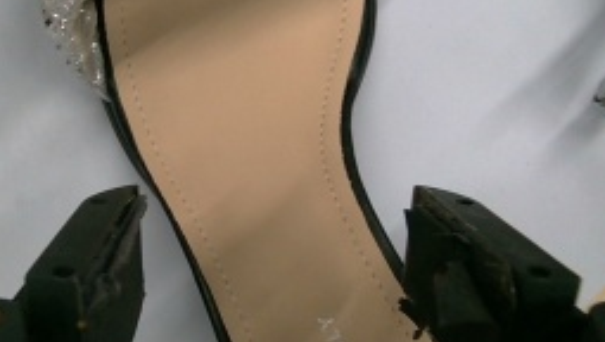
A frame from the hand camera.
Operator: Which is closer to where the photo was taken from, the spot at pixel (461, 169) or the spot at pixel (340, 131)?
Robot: Between the spot at pixel (461, 169) and the spot at pixel (340, 131), the one more in the foreground is the spot at pixel (340, 131).
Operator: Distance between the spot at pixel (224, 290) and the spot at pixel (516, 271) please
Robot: As the crow flies, the spot at pixel (224, 290) to the spot at pixel (516, 271) is 7.8 centimeters.
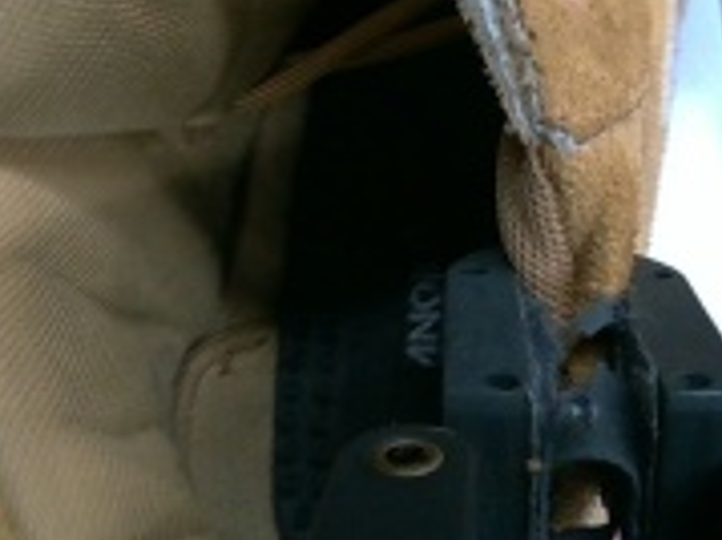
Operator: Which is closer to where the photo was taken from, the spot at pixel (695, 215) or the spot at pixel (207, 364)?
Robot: Between the spot at pixel (695, 215) and the spot at pixel (207, 364), the one more in the foreground is the spot at pixel (207, 364).
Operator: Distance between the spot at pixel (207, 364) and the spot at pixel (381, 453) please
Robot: As the crow flies, the spot at pixel (207, 364) to the spot at pixel (381, 453) is 9.2 centimeters.
